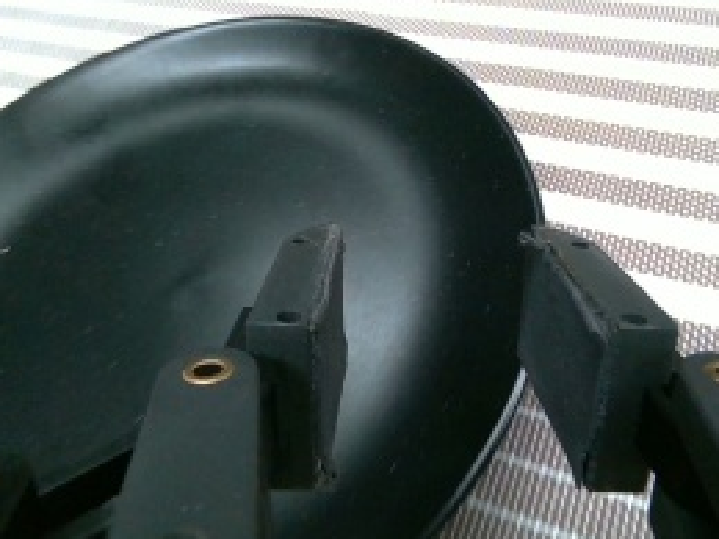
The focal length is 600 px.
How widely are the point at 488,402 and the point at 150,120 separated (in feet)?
0.543

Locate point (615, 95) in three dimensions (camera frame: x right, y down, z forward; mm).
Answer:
(88, -60, 202)

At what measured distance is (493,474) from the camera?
14.4cm

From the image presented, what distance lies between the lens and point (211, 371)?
71 millimetres

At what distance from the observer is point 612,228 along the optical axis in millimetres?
174

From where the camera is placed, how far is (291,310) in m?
0.075

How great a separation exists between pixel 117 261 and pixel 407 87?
10.9cm

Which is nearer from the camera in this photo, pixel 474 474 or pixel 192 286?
pixel 474 474

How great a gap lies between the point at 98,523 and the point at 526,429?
0.110m

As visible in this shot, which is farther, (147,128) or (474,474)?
(147,128)

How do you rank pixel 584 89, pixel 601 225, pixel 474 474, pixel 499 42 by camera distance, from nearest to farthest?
pixel 474 474 → pixel 601 225 → pixel 584 89 → pixel 499 42

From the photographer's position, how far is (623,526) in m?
0.132

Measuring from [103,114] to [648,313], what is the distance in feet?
0.698

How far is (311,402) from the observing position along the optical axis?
7.5cm

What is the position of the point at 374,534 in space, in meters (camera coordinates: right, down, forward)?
(0.003, 0.052, 0.118)

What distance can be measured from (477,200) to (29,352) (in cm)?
14.0

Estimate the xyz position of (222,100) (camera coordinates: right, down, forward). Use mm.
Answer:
(-50, -62, 222)

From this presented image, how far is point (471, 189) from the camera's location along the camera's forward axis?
168 millimetres

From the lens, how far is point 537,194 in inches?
5.97

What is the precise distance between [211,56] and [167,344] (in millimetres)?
112

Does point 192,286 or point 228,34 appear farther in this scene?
point 228,34

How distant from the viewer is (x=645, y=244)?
0.553 ft

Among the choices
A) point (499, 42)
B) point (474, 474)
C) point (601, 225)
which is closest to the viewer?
point (474, 474)
